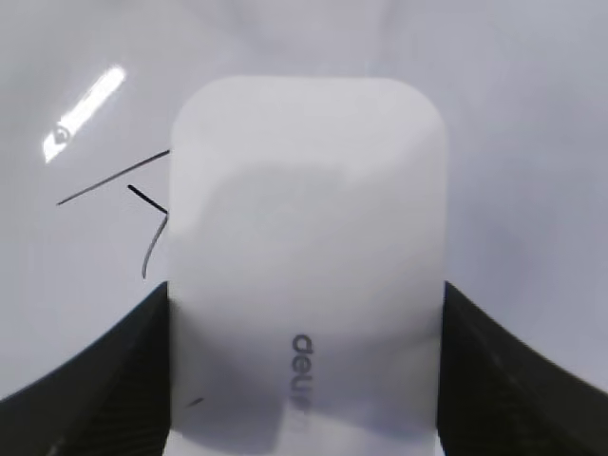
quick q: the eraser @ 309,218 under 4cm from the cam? Nope.
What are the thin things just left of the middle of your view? They are dark lines that look like marker strokes on the pale, shiny surface.
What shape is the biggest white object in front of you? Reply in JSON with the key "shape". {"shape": "rectangle with rounded corners"}
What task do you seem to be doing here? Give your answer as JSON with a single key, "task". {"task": "wiping dark marks off a white surface with an eraser"}
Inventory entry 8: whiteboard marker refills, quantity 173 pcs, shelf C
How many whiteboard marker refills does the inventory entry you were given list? The entry lists 173 pcs of whiteboard marker refills.
